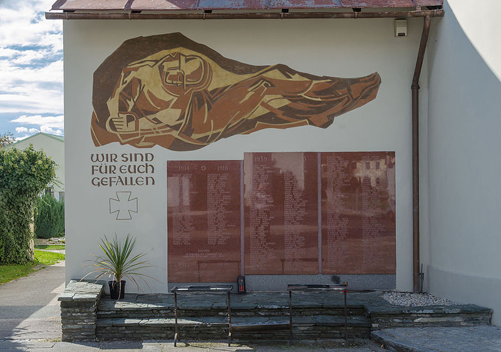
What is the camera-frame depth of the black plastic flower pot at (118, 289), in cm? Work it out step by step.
Opposite edges: (115, 280), (115, 299)
True span across the view ≈ 26.9 cm
Apparent span = 299 - 280 = 19 px
Focal length ≈ 450 px
Distance from the camera = focal length × true span / apparent span = 450 × 26.9 / 19 = 637.1 cm
